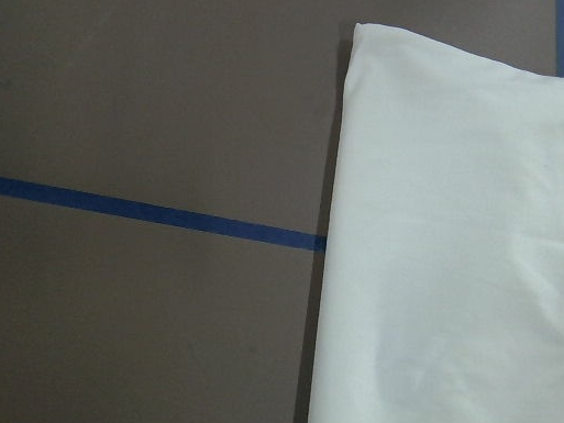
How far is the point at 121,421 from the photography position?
0.267 metres

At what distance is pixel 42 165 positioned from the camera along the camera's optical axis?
0.289 m

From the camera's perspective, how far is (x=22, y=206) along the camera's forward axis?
282 mm

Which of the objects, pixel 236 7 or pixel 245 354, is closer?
pixel 245 354

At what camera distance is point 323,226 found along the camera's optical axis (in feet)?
1.024

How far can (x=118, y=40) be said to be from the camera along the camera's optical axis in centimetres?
31.4

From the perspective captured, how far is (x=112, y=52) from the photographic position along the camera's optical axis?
31.2 cm

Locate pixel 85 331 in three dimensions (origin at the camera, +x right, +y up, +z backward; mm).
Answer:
(-105, -64, -274)

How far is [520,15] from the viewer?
0.378 metres

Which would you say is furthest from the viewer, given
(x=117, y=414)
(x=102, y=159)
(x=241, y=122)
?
(x=241, y=122)

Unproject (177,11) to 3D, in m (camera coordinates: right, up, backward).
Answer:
(-0.067, 0.128, -0.325)

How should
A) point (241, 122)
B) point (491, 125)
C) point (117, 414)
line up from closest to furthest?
point (117, 414) < point (241, 122) < point (491, 125)

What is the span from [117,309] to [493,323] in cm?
22.4

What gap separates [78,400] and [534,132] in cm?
33.4

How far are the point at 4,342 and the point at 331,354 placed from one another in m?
0.176

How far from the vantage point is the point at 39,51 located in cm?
30.3

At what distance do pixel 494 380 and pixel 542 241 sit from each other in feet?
0.320

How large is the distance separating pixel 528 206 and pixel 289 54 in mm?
187

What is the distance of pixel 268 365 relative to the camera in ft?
0.945

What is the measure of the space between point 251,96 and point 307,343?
0.155 m

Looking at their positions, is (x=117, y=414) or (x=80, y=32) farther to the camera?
(x=80, y=32)

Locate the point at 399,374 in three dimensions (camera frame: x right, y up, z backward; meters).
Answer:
(0.068, -0.095, -0.300)
